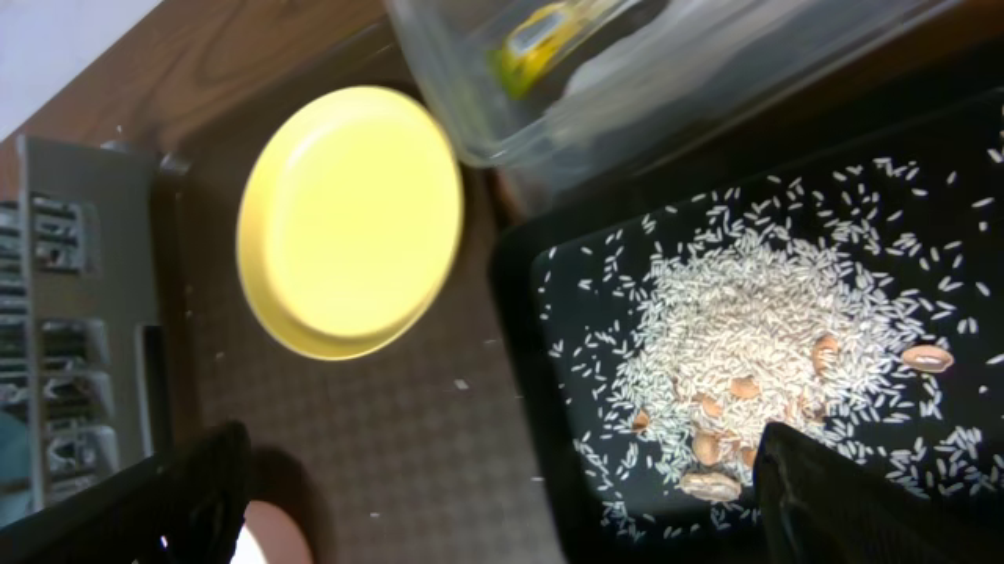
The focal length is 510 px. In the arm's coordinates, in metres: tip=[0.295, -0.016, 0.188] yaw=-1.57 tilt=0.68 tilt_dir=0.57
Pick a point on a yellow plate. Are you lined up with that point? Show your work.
Yellow plate: at (353, 201)
Going straight down, the gripper lands at: (642, 388)
Gap right in the picture: about -0.191 m
Gap up in the picture: about 0.121 m
Picture right, in the arm's axes = (cos(yaw), sin(yaw)) = (cos(-1.57), sin(-1.57)) = (0.001, -1.000)
Picture up, in the arm's axes = (-sin(yaw), cos(yaw)) = (1.000, 0.001)
Move = gap right * picture right + gap up * picture up = -0.191 * (0.001, -1.000) + 0.121 * (1.000, 0.001) = (0.121, 0.191) m
Target = tip + move = (0.295, -0.016) + (0.121, 0.191) = (0.416, 0.175) m
Distance to move = sqrt(0.121^2 + 0.191^2) = 0.226 m
Lined up (within 0.02 m)? 0.226 >= 0.02, so no
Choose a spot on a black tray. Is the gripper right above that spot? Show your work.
Black tray: at (946, 138)
Going straight down, the gripper lands at: (642, 388)
Gap right in the picture: about 0.138 m
Gap up in the picture: about 0.116 m
Picture right, in the arm's axes = (cos(yaw), sin(yaw)) = (cos(-1.57), sin(-1.57)) = (0.001, -1.000)
Picture up, in the arm's axes = (-sin(yaw), cos(yaw)) = (1.000, 0.001)
Move = gap right * picture right + gap up * picture up = 0.138 * (0.001, -1.000) + 0.116 * (1.000, 0.001) = (0.116, -0.138) m
Target = tip + move = (0.295, -0.016) + (0.116, -0.138) = (0.411, -0.154) m
Distance to move = sqrt(0.116^2 + (-0.138)^2) = 0.180 m
Lined up (within 0.02 m)? 0.180 >= 0.02, so no
